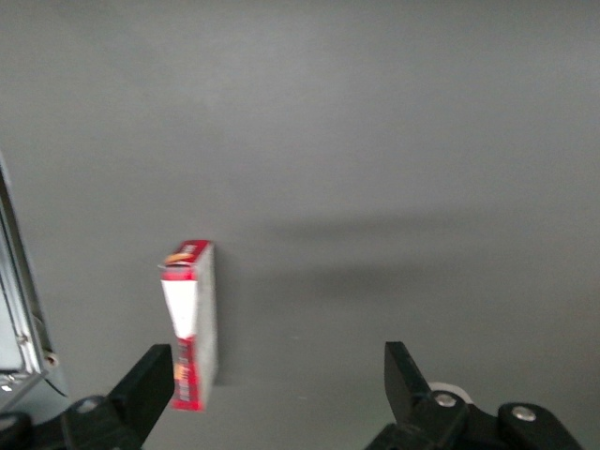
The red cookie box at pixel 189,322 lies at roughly 45.3 cm from the camera.
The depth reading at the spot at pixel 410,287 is 54.9 cm.
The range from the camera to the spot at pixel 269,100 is 48.4 cm.
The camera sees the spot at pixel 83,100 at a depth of 48.8 cm.
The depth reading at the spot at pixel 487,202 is 51.4 cm.
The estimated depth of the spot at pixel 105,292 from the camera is 55.8 cm.
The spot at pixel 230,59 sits 47.2 cm from the camera.
